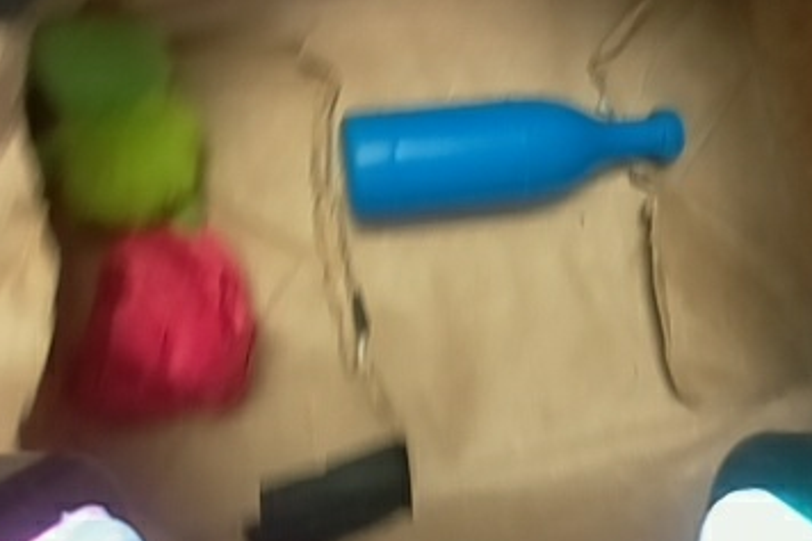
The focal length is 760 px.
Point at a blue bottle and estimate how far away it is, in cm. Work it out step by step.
Position in the image: (466, 158)
Edges: (345, 169), (684, 141)
Span in pixels = √((684 − 345)² + (169 − 141)²) = 340 px
True span ≈ 11.0 cm
Distance = focal length × true span ÷ span in pixels = 760 × 11.0 ÷ 340 = 24.6 cm
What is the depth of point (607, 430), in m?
0.247
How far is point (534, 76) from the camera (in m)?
0.259
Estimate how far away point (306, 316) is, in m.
0.245
